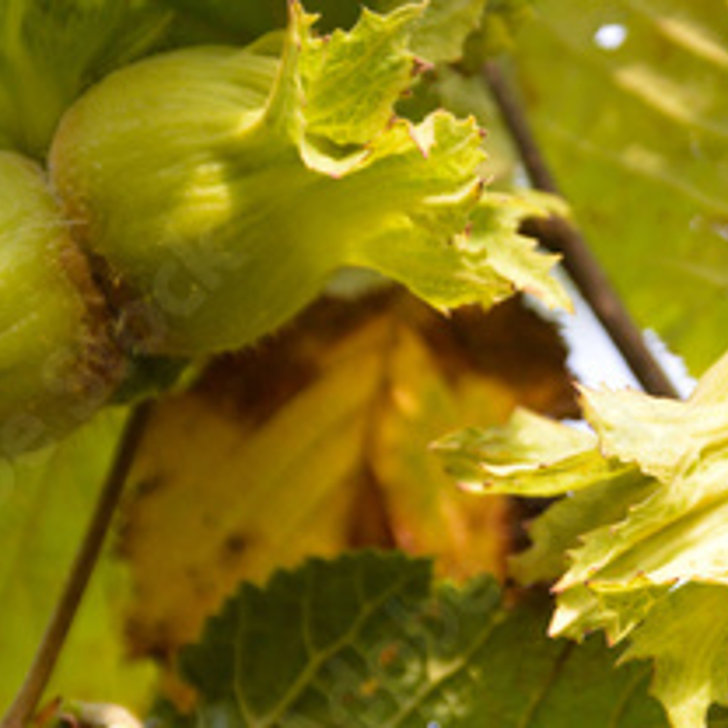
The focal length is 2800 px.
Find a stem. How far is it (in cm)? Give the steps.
Pixel: (579, 250)
Edges: (488, 64), (656, 393)
Span in the image = √((656 − 488)² + (393 − 64)²) = 369 px
True span ≈ 3.3 cm
Depth = focal length × true span ÷ span in the image = 2800 × 3.3 ÷ 369 = 25.0 cm
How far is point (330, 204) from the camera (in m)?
0.204
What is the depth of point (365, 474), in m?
0.262
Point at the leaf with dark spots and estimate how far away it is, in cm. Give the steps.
Pixel: (327, 453)
Edges: (124, 554), (558, 334)
Span in the image = √((558 − 124)² + (554 − 334)²) = 487 px
True span ≈ 4.5 cm
Depth = focal length × true span ÷ span in the image = 2800 × 4.5 ÷ 487 = 25.9 cm
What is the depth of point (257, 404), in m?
0.260
